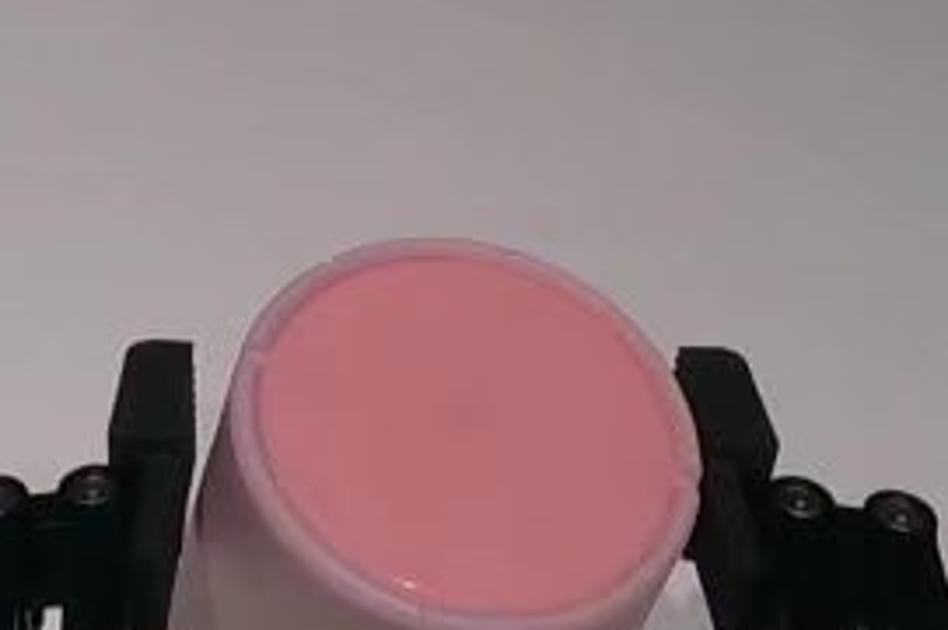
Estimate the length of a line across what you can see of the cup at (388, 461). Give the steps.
Real span: about 5.5 cm
Endpoints: (209, 473), (694, 442)
Span in the image = sqrt((694 - 209)^2 + (473 - 442)^2) = 486 px
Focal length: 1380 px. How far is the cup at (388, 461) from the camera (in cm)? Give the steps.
Distance = focal length * real span / span in the image = 1380 * 5.5 / 486 = 15.6 cm
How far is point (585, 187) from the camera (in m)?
0.277
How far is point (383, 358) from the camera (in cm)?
15.8
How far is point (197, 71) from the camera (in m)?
0.288
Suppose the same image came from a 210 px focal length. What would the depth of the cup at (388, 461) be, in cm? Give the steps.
Distance = focal length * real span / span in the image = 210 * 5.5 / 486 = 2.4 cm
